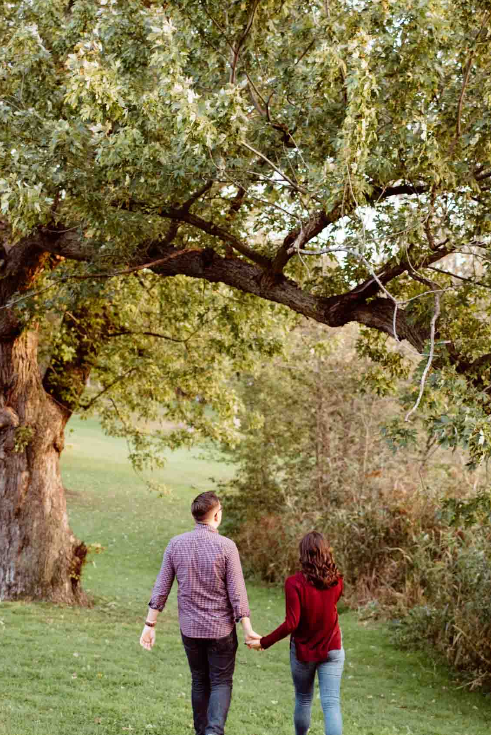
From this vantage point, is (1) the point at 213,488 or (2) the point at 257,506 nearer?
(2) the point at 257,506

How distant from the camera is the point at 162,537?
98.2 ft

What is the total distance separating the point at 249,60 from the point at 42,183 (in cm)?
239

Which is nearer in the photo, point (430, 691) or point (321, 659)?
point (321, 659)

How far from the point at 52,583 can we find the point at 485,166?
36.3 feet

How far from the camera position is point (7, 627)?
49.8 ft

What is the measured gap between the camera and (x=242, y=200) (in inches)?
467

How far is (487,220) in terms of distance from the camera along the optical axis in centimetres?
1025

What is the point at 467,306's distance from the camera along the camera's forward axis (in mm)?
10974

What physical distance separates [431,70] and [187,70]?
2.35 m

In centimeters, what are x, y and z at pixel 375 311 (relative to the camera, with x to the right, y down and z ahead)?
(139, -60, 1080)

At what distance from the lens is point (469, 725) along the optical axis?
40.6ft

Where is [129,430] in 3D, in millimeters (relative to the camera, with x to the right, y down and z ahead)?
(-2371, 1291, 20827)

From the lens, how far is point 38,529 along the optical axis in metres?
17.6

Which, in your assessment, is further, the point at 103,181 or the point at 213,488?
the point at 213,488

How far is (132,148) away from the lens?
9489 mm

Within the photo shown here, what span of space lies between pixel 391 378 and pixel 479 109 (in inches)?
173

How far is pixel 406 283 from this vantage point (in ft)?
42.3

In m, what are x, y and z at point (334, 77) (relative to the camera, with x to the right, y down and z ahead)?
(0.81, -2.63, 9.23)

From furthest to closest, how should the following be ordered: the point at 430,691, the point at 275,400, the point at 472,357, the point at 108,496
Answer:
the point at 108,496 > the point at 275,400 > the point at 430,691 > the point at 472,357

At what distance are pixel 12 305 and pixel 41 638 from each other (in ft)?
15.9

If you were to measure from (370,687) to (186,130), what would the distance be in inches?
358

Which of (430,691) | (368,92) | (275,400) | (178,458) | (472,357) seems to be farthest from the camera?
(178,458)
